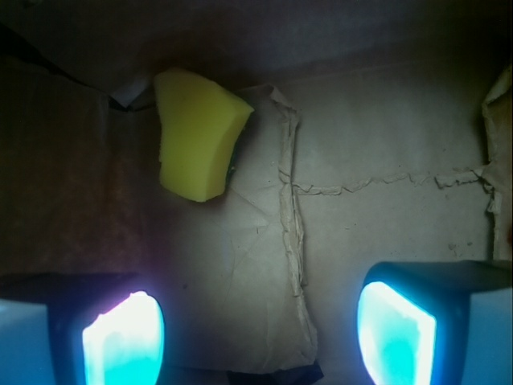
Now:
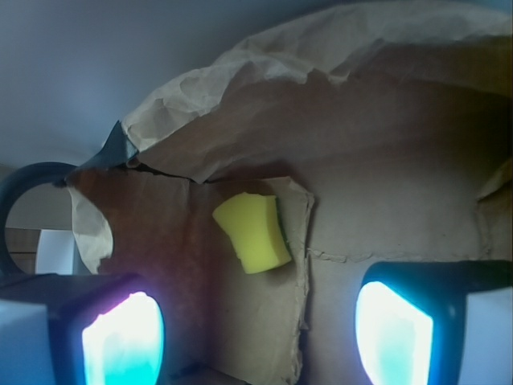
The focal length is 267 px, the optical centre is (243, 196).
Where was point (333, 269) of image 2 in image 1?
[326, 205]
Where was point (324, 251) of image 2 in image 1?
[313, 183]
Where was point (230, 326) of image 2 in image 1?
[195, 303]
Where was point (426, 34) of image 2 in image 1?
out of view
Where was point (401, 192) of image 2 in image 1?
[396, 105]
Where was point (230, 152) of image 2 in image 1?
[175, 52]
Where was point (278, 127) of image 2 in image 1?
[251, 10]
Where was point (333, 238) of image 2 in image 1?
[322, 166]
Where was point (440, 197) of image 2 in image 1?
[437, 108]
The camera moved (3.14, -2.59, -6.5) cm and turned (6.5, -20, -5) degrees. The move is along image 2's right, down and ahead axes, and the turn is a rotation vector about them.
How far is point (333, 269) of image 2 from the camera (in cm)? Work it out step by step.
Same point in image 1: (326, 205)
Lens distortion: small
With the camera's turn undone = (326, 205) rotated by (-6.5, 20, 5) degrees = (445, 254)
Parallax in x = 445 - 333 = 112 px
Pixels from centre = 445 - 243 = 202 px
Depth = (focal length * move right - pixels from centre * move ahead) / parallax = (267 * 3.14 - 202 * (-6.5)) / 112 = (838.38 - (-1313)) / 112 = 2151.38 / 112 = 19.2 cm
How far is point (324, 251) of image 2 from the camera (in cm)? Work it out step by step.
Same point in image 1: (313, 183)
Lens distortion: small
With the camera's turn undone = (313, 183) rotated by (-6.5, 20, 5) degrees = (428, 226)
Parallax in x = 428 - 324 = 104 px
Pixels from centre = 428 - 243 = 185 px
Depth = (focal length * move right - pixels from centre * move ahead) / parallax = (267 * 3.14 - 185 * (-6.5)) / 104 = (838.38 - (-1202.5)) / 104 = 2040.88 / 104 = 19.6 cm
